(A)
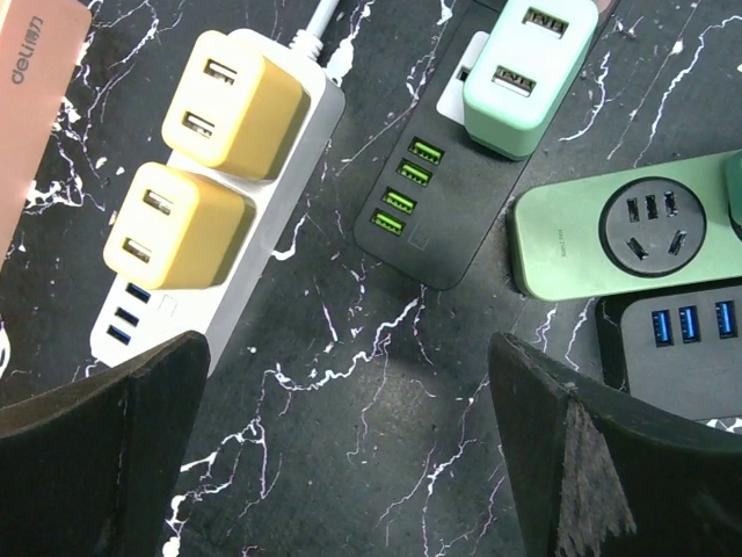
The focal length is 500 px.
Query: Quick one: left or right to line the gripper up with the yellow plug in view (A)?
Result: Left.
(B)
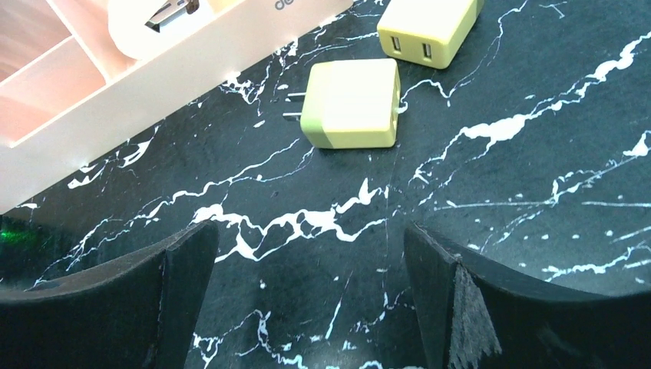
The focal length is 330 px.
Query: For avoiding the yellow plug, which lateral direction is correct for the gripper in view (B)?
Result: Left.
